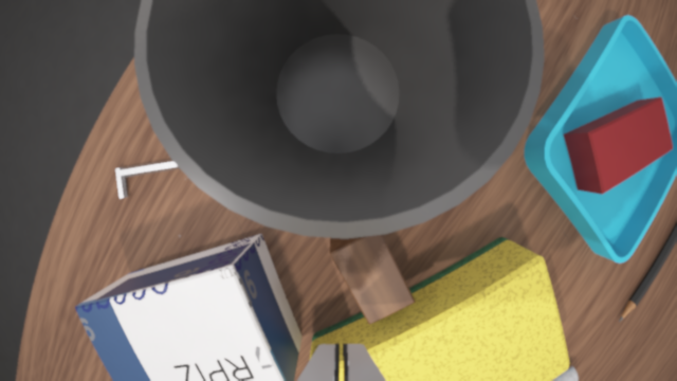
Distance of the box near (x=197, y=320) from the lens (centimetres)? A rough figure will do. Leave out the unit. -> 11
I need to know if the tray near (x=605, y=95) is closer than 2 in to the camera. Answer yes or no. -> no
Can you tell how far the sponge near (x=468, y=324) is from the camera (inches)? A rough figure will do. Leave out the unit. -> 5
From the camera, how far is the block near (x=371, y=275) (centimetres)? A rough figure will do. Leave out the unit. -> 13
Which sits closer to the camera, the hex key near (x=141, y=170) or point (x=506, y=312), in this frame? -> point (x=506, y=312)
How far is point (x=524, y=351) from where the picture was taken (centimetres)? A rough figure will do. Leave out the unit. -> 12
